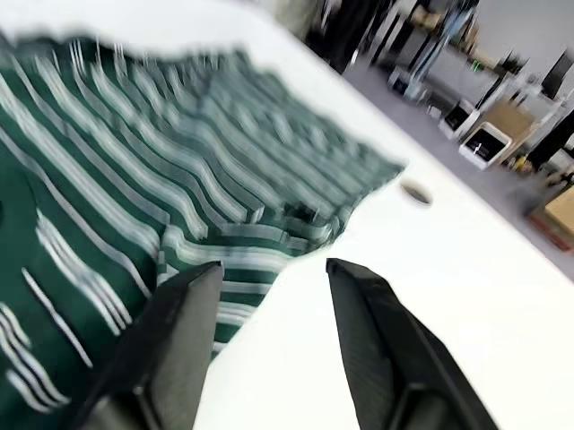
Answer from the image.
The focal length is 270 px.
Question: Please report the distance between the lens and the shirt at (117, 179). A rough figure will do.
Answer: 20 centimeters

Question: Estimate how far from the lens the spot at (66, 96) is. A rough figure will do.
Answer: 24 centimeters

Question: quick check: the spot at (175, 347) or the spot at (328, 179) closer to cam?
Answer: the spot at (175, 347)

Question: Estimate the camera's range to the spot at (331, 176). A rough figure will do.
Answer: 33 centimeters

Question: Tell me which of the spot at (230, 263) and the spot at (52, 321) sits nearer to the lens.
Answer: the spot at (52, 321)

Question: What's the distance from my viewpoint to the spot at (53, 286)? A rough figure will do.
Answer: 15 centimeters

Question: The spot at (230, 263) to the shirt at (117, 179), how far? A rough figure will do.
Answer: 11 centimeters

